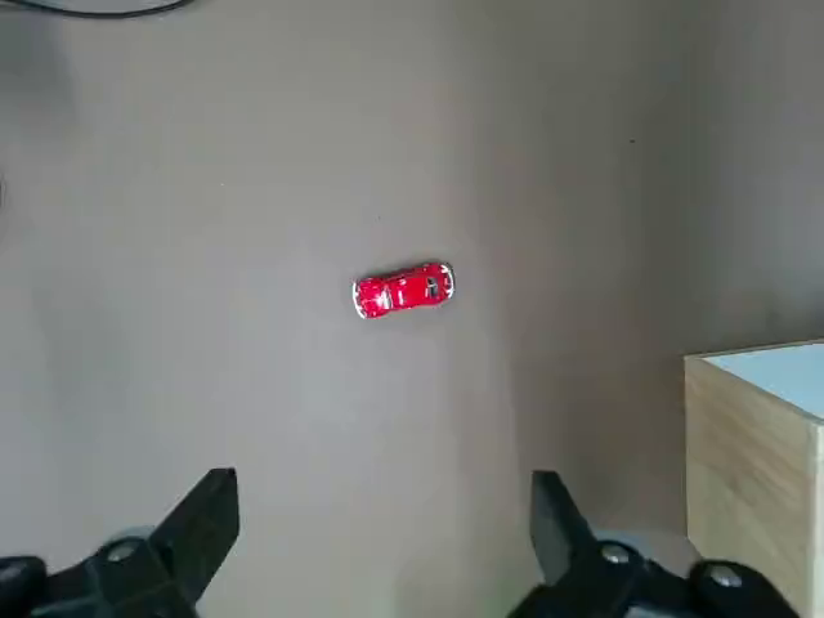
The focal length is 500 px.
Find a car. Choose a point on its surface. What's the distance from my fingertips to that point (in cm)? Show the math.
Where the fingertips would meet: at (387, 478), depth ~ 15.6 cm
Car: at (428, 283), depth ~ 57.7 cm
Ahead = object depth - fingertip depth = 57.7 - 15.6 = 42.1 cm
Right of the fingertips ~ 2.4 cm
Down from the fingertips ~ -8.8 cm
Distance = sqrt(ahead**2 + right**2 + down**2) = sqrt(42.1**2 + 2.4**2 + (-8.8)**2) = 43.1 cm
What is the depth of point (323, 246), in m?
0.592
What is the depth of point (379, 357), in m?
0.618
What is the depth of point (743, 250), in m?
0.591
